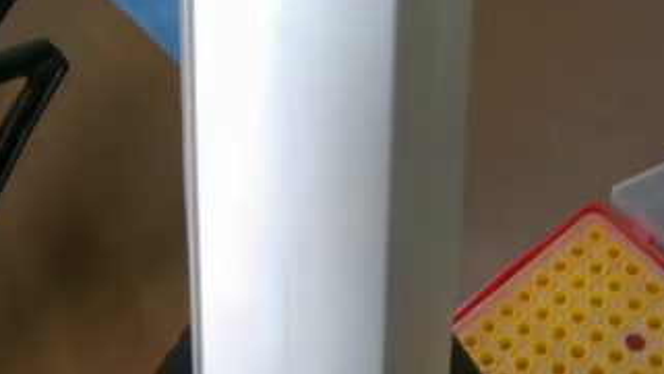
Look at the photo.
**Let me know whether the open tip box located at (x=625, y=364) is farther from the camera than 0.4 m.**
No

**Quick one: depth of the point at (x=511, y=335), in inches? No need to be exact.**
10 in

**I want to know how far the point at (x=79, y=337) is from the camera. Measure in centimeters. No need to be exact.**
40 cm

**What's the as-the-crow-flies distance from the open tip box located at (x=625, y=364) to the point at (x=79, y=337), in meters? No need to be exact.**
0.30 m

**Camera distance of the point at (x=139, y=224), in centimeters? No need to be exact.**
42 cm

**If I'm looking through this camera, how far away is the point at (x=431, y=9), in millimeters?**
53 mm

